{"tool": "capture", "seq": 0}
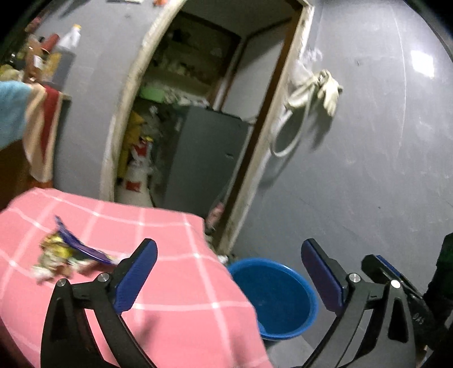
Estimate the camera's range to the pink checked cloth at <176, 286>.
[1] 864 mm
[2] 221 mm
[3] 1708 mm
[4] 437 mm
2
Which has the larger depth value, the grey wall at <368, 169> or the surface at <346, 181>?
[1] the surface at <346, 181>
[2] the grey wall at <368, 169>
1
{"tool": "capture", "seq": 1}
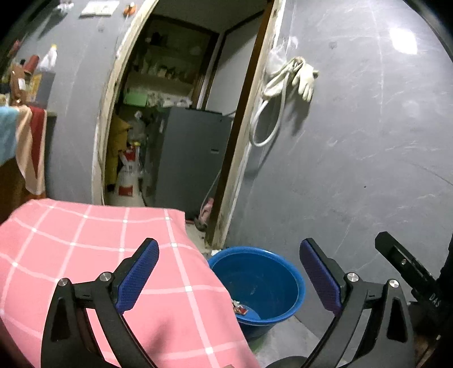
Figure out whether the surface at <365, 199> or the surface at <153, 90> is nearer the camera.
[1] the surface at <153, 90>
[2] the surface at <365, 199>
2
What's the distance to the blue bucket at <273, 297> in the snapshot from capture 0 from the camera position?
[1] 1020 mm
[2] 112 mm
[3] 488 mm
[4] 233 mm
3
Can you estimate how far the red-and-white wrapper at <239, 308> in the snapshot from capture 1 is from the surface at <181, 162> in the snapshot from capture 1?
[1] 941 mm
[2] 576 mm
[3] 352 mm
1
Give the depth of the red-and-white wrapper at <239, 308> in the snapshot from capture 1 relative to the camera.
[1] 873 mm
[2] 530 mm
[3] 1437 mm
2
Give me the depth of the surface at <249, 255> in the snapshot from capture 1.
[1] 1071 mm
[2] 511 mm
2
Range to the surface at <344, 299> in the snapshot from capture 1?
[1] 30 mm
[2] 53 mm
2
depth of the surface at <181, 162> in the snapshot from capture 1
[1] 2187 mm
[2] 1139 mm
2
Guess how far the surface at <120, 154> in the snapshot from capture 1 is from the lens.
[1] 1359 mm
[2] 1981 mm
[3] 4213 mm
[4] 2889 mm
1
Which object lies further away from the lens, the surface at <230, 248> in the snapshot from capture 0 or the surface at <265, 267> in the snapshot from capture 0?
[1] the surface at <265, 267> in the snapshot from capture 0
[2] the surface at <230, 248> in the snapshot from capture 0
2
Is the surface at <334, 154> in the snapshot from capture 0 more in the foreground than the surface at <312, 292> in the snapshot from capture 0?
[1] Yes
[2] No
2
